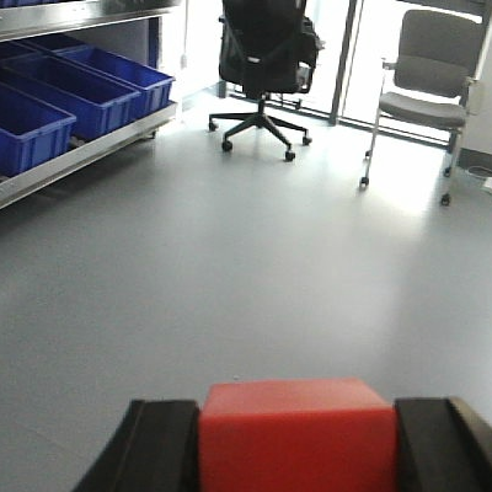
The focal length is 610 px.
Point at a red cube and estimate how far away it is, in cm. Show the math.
Pixel: (299, 454)
Edge pixels: (202, 487), (394, 484)
Size in pixels = sqrt((394 - 202)^2 + (487 - 484)^2) = 192 px
Physical size: about 3.2 cm
Depth = focal length * physical size / size in pixels = 610 * 3.2 / 192 = 10.2 cm
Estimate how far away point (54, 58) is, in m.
2.785
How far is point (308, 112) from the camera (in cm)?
422.9
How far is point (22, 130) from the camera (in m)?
2.360
